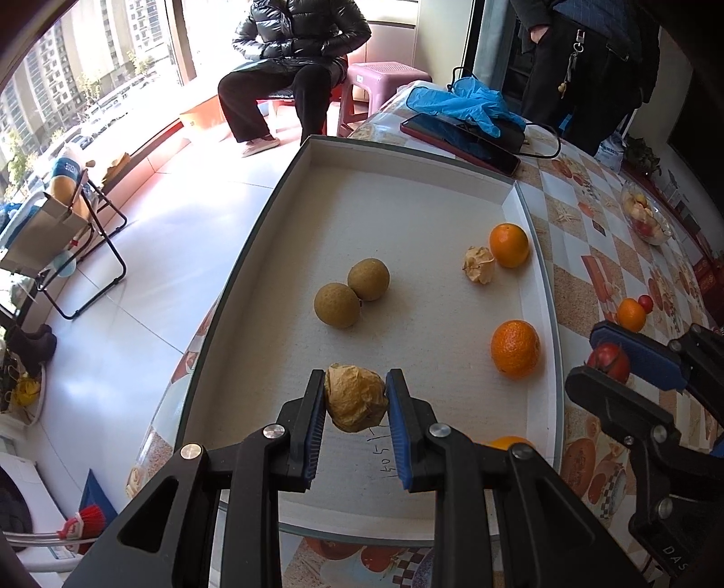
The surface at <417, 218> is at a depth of 23 cm.
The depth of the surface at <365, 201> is 23 cm.
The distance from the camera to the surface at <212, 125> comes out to 122 cm.
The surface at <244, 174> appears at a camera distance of 114 cm.
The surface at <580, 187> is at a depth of 30 cm.
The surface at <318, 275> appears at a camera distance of 19 cm.
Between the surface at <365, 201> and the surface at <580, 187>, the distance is 36 cm.
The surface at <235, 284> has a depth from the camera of 16 cm.
